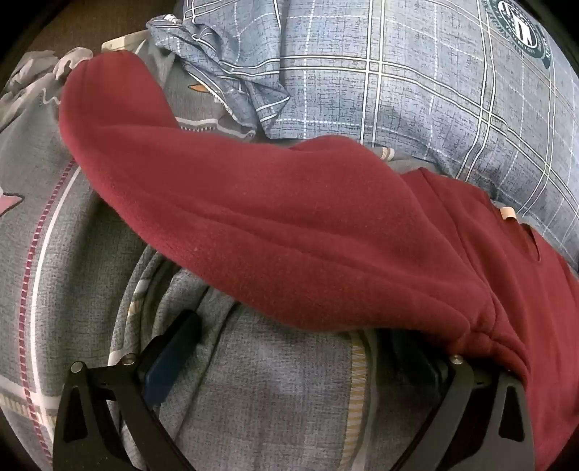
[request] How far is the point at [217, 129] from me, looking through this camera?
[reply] 0.185 metres
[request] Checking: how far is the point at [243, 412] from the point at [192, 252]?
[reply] 0.070 metres
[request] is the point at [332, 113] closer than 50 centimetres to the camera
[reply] yes
